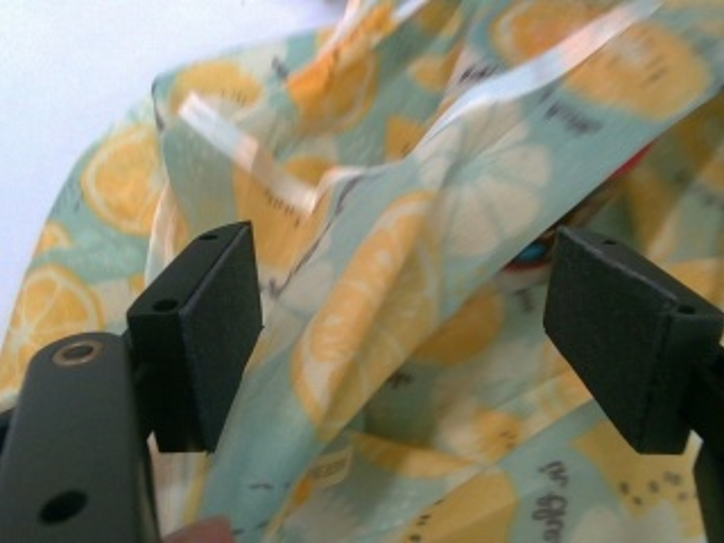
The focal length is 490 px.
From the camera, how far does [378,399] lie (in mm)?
153

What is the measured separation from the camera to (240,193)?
166 millimetres

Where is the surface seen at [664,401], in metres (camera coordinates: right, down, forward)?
(0.048, 0.021, 0.076)

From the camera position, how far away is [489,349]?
16.0 centimetres

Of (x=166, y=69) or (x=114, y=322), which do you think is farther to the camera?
(x=166, y=69)

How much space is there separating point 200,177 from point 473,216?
101mm

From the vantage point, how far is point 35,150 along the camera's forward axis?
0.718 feet

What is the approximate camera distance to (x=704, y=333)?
72 mm

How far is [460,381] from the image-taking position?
0.509 ft

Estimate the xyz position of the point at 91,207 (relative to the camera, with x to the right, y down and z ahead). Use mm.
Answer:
(-100, -24, 181)

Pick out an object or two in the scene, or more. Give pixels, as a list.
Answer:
- cloth [390,281]

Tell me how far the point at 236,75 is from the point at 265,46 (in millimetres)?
21

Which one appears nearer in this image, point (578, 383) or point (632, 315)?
point (632, 315)

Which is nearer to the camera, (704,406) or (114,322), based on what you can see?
(704,406)

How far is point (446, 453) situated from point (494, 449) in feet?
0.05

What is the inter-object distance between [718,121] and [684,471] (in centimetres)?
15.1

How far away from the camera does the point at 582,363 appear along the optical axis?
0.10m

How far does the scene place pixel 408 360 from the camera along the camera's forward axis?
6.22 inches
